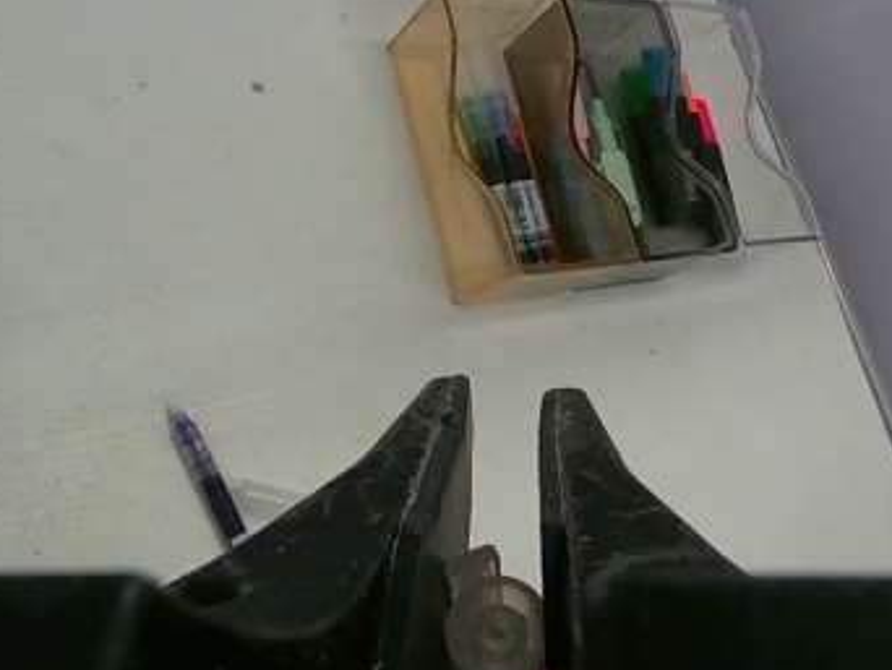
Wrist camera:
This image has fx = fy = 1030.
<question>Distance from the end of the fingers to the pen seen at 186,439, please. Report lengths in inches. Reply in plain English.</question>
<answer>About 12.6 inches straight-line.</answer>
